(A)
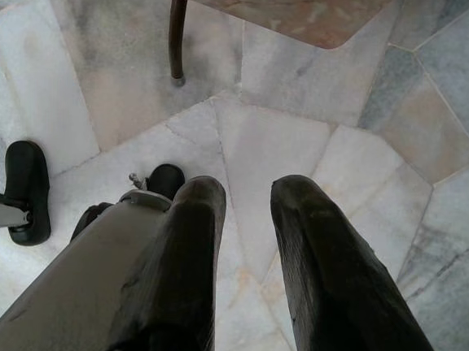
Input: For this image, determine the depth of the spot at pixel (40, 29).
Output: 24.2 inches
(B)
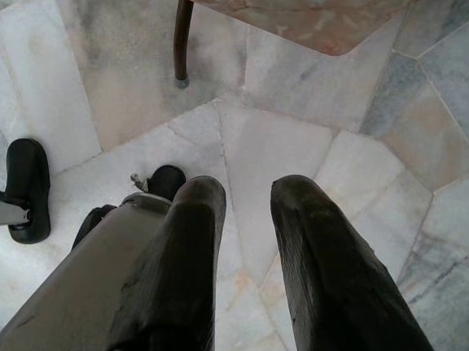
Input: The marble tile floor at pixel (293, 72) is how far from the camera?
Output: 25.5 inches
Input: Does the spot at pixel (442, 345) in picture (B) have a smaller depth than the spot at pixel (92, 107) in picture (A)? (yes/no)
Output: no
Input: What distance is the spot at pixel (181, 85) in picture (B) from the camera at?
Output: 25.1 inches
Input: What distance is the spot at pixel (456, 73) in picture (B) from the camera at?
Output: 26.4 inches
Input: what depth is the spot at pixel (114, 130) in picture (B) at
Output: 25.1 inches
